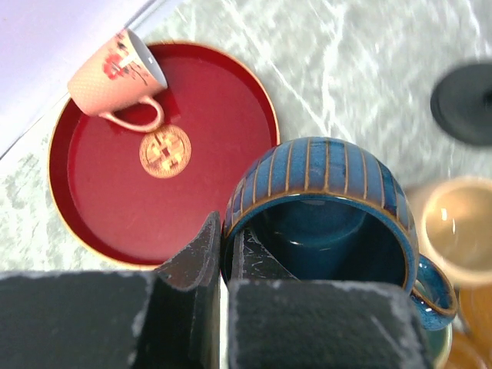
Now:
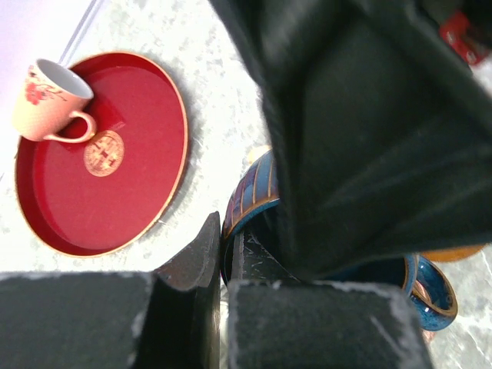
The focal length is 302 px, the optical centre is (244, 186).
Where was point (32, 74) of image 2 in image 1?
[120, 46]
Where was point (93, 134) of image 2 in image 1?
[158, 126]
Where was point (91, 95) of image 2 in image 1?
[165, 83]
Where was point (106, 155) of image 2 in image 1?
[168, 154]
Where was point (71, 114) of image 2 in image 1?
[141, 99]
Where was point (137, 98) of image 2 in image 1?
[218, 103]
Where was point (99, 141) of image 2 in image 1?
[162, 136]
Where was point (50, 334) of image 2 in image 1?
on the gripper
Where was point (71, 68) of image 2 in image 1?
[148, 46]
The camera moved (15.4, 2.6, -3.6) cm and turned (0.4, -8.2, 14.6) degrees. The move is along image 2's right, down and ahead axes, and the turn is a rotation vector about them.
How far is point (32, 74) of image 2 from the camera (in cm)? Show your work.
In image 1: (120, 46)
Lens distortion: small
With the camera's turn undone = (120, 46) rotated by (-0.4, 8.2, -14.6) degrees = (139, 84)
Parallax in x = 139 − 32 = 107 px
Pixels from centre = 139 − 244 = -105 px
Depth = (focal length × move right − pixels from centre × move ahead) / parallax = (302 × 15.4 − (-105) × (-3.6)) / 107 = (4650.8 − 378) / 107 = 4272.8 / 107 = 39.9 cm
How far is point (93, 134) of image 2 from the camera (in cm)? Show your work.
In image 1: (158, 126)
Lens distortion: small
With the camera's turn undone = (158, 126) rotated by (-0.4, 8.2, -14.6) degrees = (191, 148)
Parallax in x = 191 − 93 = 98 px
Pixels from centre = 191 − 244 = -53 px
Depth = (focal length × move right − pixels from centre × move ahead) / parallax = (302 × 15.4 − (-53) × (-3.6)) / 98 = (4650.8 − 190.8) / 98 = 4460 / 98 = 45.5 cm
